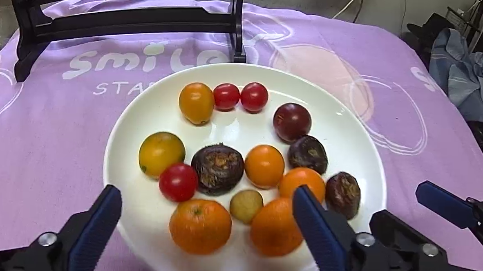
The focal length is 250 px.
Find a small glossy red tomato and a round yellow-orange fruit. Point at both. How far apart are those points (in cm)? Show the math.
Small glossy red tomato: at (177, 182), depth ≈ 17.7 cm
Round yellow-orange fruit: at (161, 152), depth ≈ 19.5 cm
Offset in the image plane ≈ 2.5 cm
Depth offset = 19.5 - 17.7 = 1.8 cm
Total distance = √(offset in the image plane² + depth offset²) = √(2.5² + 1.8²) = 3.1 cm
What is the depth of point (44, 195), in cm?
19.6
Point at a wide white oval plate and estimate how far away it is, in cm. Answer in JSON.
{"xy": [365, 140], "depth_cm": 22.5}
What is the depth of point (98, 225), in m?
0.085
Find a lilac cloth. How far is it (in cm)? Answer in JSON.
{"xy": [5, 148], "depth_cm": 22.2}
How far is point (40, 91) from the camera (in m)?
0.290
